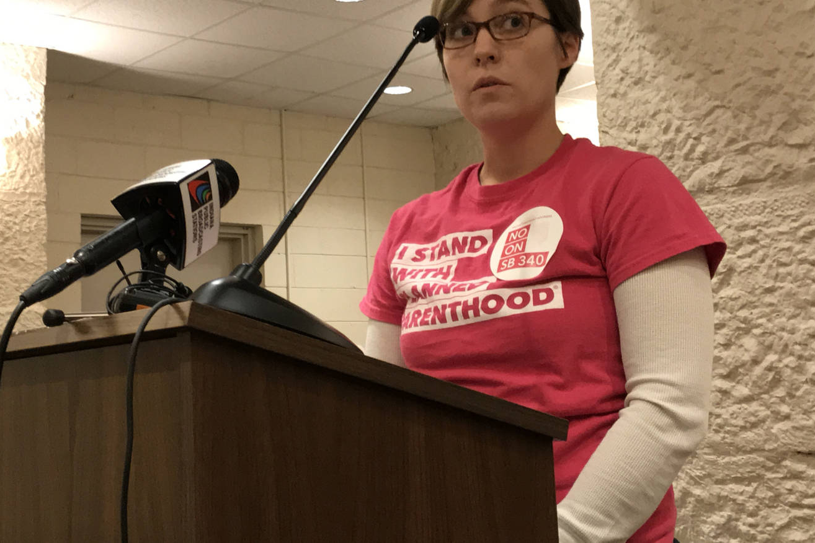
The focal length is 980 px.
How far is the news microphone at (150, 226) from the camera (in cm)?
84.2
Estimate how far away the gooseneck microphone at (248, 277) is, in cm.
71.8
